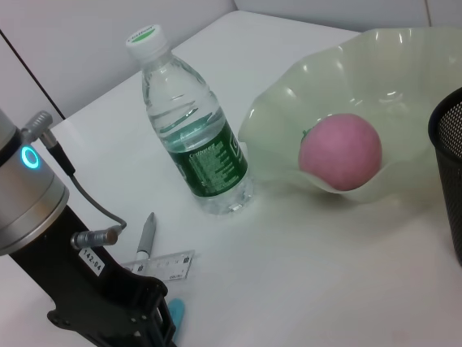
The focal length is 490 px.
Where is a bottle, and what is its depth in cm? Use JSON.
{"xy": [192, 132], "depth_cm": 40.4}
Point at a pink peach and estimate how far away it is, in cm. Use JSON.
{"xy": [340, 150], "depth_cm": 37.9}
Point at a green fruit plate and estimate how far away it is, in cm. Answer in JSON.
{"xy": [397, 57], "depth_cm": 46.4}
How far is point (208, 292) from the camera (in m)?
0.394
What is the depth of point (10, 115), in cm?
80.5
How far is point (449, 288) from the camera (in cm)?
31.2
